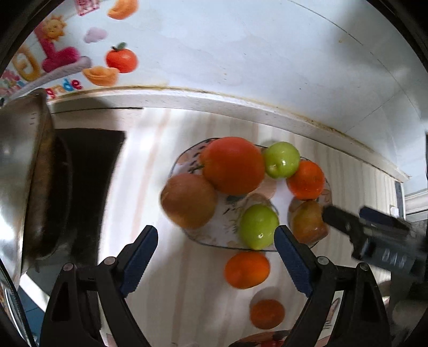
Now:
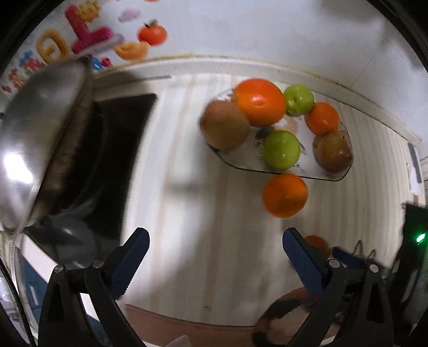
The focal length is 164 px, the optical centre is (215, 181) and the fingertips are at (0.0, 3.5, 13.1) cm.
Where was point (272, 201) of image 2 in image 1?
[234, 276]
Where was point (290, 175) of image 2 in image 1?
[255, 252]
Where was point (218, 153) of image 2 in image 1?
[181, 227]
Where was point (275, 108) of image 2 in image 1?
[250, 178]
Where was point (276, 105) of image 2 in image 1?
[252, 174]
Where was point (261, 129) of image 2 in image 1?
[233, 195]
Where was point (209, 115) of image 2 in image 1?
[171, 194]
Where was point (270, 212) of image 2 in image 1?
[230, 286]
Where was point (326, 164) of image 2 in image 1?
[297, 236]
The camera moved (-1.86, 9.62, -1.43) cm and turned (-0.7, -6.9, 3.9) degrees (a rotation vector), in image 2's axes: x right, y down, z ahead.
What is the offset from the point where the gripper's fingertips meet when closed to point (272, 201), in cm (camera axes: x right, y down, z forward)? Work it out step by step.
Match in image 1: (234, 276)
Lens distortion: too large to triangulate
Depth by eye ≈ 18.6 cm
Right of the camera ≈ 6.8 cm
Down from the camera ≈ 2.5 cm
Offset = (right, down, depth) − fingertips = (6.8, 2.5, 18.6) − (0.0, 3.5, 13.1) = (6.8, -1.0, 5.5) cm
Between the fingers? no
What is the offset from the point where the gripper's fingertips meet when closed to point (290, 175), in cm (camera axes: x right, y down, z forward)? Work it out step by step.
Match in image 1: (255, 252)
Lens distortion: too large to triangulate
Depth by eye ≈ 19.2 cm
Right of the camera ≈ 9.4 cm
Down from the camera ≈ -0.7 cm
Offset = (right, down, depth) − fingertips = (9.4, -0.7, 19.2) − (0.0, 3.5, 13.1) = (9.4, -4.2, 6.1) cm
Between the fingers? no
